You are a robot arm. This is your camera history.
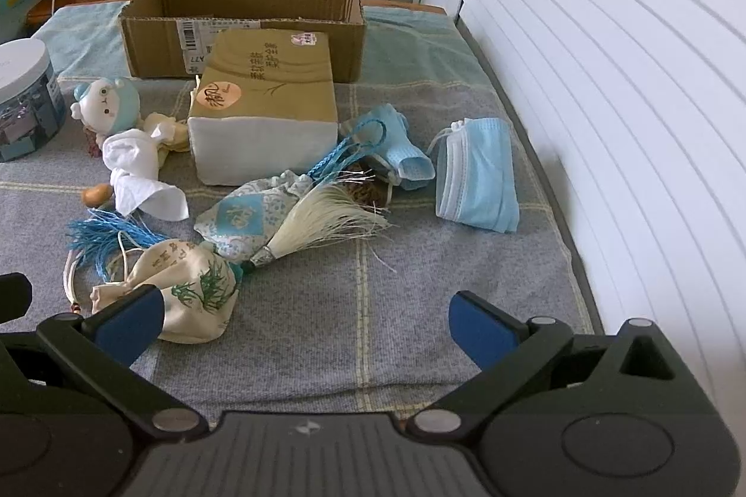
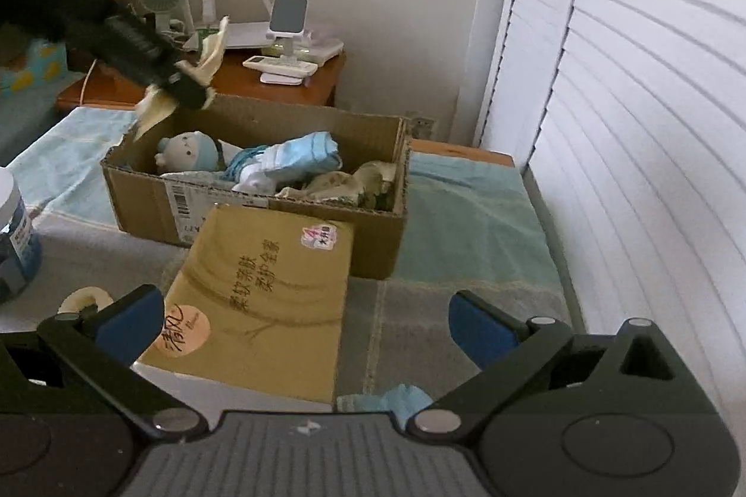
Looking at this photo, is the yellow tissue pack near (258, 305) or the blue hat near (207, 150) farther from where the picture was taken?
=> The blue hat
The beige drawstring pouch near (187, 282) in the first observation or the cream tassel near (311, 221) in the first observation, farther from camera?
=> The cream tassel
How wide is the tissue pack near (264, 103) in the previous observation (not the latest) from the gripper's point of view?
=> Approx. 9.5 cm
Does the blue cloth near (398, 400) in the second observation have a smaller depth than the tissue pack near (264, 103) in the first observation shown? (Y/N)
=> Y
